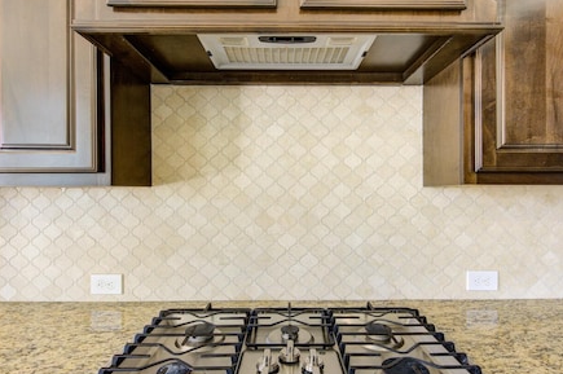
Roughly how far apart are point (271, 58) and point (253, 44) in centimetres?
16

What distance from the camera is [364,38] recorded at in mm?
1215

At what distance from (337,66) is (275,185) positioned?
489 millimetres

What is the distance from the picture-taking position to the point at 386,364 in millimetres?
1023

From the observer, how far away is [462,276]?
162 centimetres

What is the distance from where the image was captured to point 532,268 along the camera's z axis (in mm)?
1622

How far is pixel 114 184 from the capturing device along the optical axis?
132 centimetres

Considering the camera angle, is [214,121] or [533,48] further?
[214,121]

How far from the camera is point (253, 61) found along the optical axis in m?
1.46

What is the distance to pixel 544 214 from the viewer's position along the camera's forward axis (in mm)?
1621

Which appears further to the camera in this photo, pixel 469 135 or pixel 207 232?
pixel 207 232

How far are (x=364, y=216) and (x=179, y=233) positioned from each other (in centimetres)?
70

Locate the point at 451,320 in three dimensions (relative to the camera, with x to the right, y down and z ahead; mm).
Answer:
(562, 442, 1411)

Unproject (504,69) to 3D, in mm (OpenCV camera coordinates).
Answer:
(630, -333, 1205)

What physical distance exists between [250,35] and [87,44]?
1.58 feet

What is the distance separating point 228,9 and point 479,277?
1303mm

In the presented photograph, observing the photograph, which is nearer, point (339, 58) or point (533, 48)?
point (533, 48)

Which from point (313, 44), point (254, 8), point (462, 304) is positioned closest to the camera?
point (254, 8)

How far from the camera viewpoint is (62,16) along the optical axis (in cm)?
124

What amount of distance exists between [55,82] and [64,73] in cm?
4

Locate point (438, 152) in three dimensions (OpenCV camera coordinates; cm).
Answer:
(53, -12, 146)

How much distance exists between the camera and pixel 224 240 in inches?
64.4

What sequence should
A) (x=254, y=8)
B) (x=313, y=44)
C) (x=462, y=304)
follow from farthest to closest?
(x=462, y=304) > (x=313, y=44) > (x=254, y=8)
